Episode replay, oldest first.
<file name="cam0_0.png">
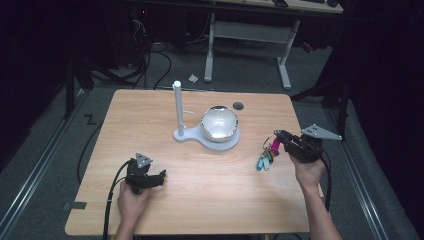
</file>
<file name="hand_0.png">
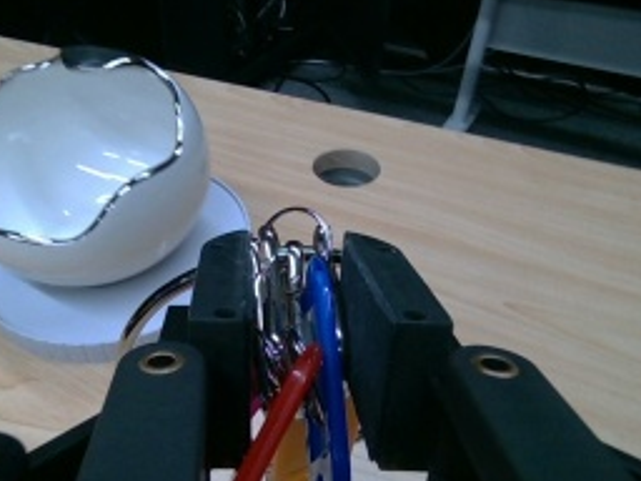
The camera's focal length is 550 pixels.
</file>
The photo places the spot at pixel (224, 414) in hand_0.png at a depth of 3.0 inches.
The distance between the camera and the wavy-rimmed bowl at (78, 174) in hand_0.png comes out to 10.7 inches.
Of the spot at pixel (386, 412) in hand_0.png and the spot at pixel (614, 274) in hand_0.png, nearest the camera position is the spot at pixel (386, 412) in hand_0.png.
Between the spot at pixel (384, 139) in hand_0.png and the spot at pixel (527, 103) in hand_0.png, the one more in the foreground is the spot at pixel (384, 139) in hand_0.png.
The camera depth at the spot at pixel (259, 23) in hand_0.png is 70.9 inches.
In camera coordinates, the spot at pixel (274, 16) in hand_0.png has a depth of 73.2 inches.
